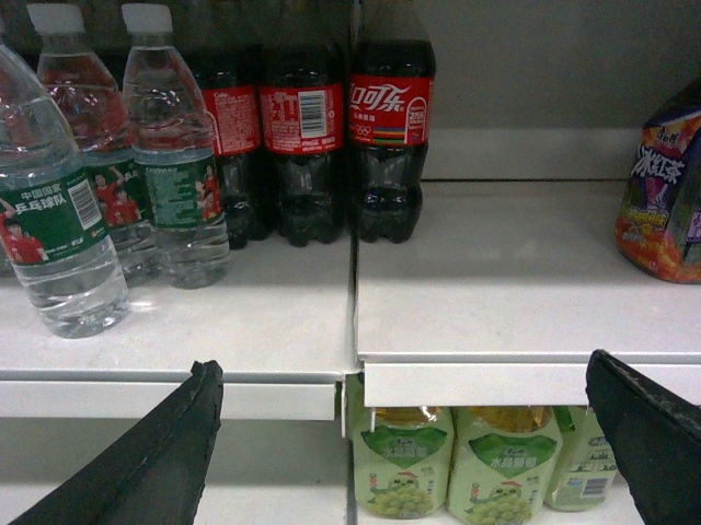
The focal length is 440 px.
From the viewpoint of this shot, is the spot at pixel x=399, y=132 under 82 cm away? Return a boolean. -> True
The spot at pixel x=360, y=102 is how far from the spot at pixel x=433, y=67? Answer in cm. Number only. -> 7.1
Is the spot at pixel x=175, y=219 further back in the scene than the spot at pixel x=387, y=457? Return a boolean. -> False
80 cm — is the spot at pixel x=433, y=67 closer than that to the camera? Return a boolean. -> True
